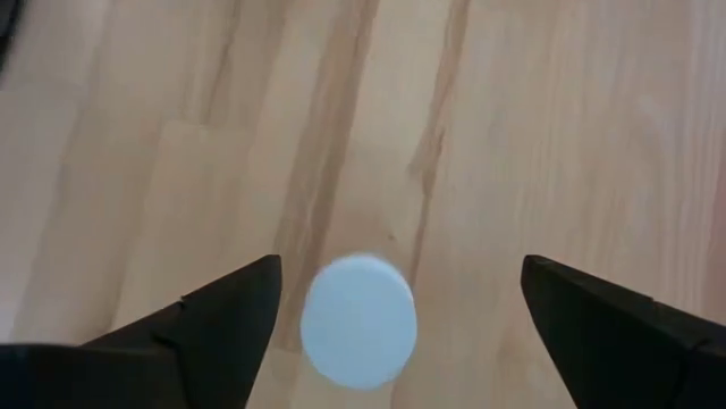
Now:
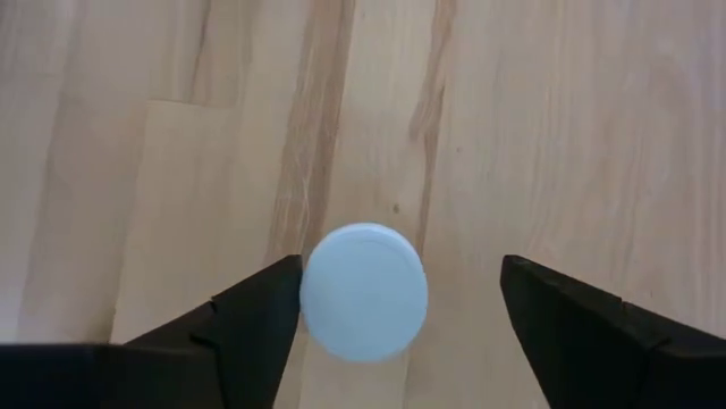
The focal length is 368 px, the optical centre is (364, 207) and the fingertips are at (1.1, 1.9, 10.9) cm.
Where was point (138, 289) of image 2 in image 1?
[138, 296]
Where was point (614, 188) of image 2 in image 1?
[595, 228]
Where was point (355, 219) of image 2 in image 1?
[354, 245]
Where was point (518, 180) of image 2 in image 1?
[508, 216]
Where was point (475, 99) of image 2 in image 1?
[472, 143]
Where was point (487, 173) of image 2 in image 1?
[479, 209]
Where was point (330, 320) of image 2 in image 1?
[325, 346]
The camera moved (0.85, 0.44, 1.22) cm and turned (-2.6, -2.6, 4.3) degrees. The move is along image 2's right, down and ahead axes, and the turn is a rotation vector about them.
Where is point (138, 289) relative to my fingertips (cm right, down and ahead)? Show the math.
In image 1: (138, 296)
Lens distortion: small
Without the rotation = (138, 296) rotated by (2.6, 2.6, -4.3) degrees = (169, 292)
Disparity in x = 169 - 138 = 31 px
Pixels from centre = 169 - 364 = -195 px
Depth = (focal length × move right - pixels from centre × move ahead) / disparity = (368 × 0.85 - (-195) × 1.22) / 31 = (312.8 - (-237.9)) / 31 = 550.7 / 31 = 17.8 cm
Right of the camera = (x - centre x) × depth / focal length = (138 - 364) × 17.8 / 368 = -10.9 cm
Down from the camera = (y - centre y) × depth / focal length = (289 - 207) × 17.8 / 368 = 4.0 cm
From the fingertips = (right, down, depth) - fingertips = (-10.9, 4.0, 17.8) - (1.1, 1.9, 10.9) = (-12.0, 2.1, 6.9) cm
Is that point where the fingertips would close? no
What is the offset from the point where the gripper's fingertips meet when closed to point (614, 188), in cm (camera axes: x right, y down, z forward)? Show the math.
In image 1: (595, 228)
Lens distortion: small
Without the rotation = (595, 228) rotated by (2.6, 2.6, -4.3) degrees = (619, 193)
Disparity in x = 619 - 614 = 5 px, too small to triangulate
Estimated depth ≈ 16.7 cm
Right of the camera ≈ 11.5 cm
Down from the camera ≈ -0.9 cm
From the fingertips = (right, down, depth) - fingertips = (11.5, -0.9, 16.7) - (1.1, 1.9, 10.9) = (10.4, -2.8, 5.8) cm
Is that point where the fingertips would close? no
